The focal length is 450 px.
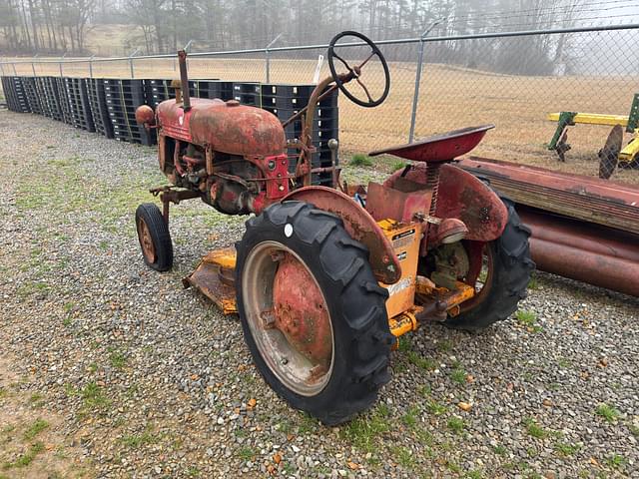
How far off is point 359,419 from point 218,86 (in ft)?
23.7

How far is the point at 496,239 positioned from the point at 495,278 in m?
0.25

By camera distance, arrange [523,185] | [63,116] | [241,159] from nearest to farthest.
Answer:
[241,159], [523,185], [63,116]

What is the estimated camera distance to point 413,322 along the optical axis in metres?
2.36

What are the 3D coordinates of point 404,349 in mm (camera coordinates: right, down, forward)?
(550, 711, 2887)

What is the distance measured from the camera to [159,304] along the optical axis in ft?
11.5

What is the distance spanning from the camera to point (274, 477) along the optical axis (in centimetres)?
205

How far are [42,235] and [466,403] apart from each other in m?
4.67

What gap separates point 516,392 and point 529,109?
17084 millimetres

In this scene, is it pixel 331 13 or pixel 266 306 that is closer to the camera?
pixel 266 306

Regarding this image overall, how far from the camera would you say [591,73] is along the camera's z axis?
9.77 metres

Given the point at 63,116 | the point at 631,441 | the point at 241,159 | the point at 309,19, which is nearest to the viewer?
the point at 631,441

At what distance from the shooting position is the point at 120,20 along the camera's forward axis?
62906 millimetres

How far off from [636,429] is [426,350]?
114 cm

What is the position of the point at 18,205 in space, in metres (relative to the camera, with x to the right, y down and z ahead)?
(-4.01, -0.46, 5.97)

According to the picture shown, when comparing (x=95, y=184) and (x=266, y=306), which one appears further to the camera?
(x=95, y=184)

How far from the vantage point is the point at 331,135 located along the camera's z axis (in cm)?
712

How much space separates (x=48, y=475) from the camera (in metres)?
2.06

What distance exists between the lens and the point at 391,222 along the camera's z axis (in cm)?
238

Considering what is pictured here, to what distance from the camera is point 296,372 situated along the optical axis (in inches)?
98.6

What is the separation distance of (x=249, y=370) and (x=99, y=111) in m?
10.7

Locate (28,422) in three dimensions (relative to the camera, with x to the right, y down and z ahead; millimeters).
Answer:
(-1536, 967, 2363)

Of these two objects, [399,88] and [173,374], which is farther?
[399,88]
